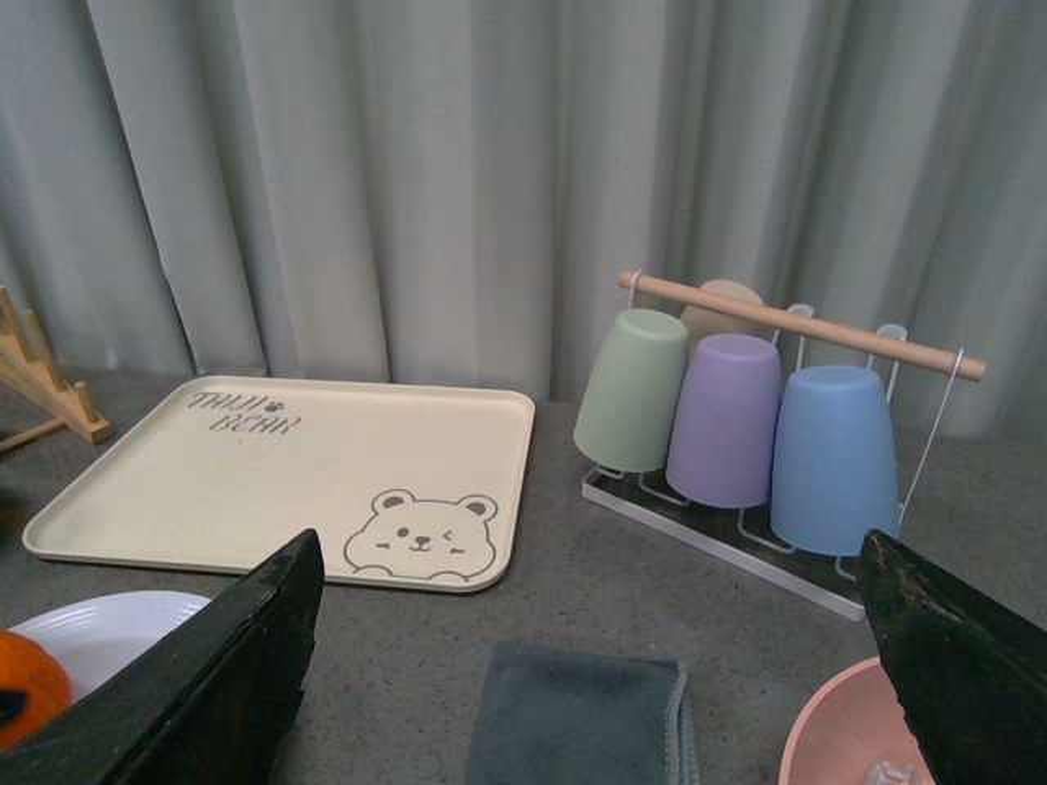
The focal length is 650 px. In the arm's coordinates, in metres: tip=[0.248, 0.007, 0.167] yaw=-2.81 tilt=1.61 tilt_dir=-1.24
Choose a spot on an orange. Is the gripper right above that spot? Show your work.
Orange: at (30, 684)
Spot straight below the gripper: below the image
Offset right in the image ≈ -0.269 m
Offset up in the image ≈ 0.151 m
Image right, in the arm's axes = (cos(yaw), sin(yaw)) = (cos(-2.81), sin(-2.81)) = (-0.946, -0.326)
Image up, in the arm's axes = (-sin(yaw), cos(yaw)) = (0.326, -0.946)
Move = offset right × image right + offset up × image up = -0.269 × (-0.946, -0.326) + 0.151 × (0.326, -0.946) = (0.304, -0.055) m
New position = tip + move = (0.248, 0.007) + (0.304, -0.055) = (0.552, -0.048) m
Distance to move = √(0.304² + (-0.055)²) = 0.309 m
Lined up (within 0.02 m)? 0.309 ≥ 0.02, so no
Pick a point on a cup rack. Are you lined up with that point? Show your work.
Cup rack: at (720, 543)
Spot straight below the gripper: below the image
Offset right in the image ≈ 0.134 m
Offset up in the image ≈ 0.304 m
Image right, in the arm's axes = (cos(yaw), sin(yaw)) = (cos(-2.81), sin(-2.81)) = (-0.946, -0.326)
Image up, in the arm's axes = (-sin(yaw), cos(yaw)) = (0.326, -0.946)
Move = offset right × image right + offset up × image up = 0.134 × (-0.946, -0.326) + 0.304 × (0.326, -0.946) = (-0.028, -0.331) m
New position = tip + move = (0.248, 0.007) + (-0.028, -0.331) = (0.220, -0.324) m
Distance to move = √((-0.028)² + (-0.331)²) = 0.332 m
Lined up (within 0.02 m)? 0.332 ≥ 0.02, so no
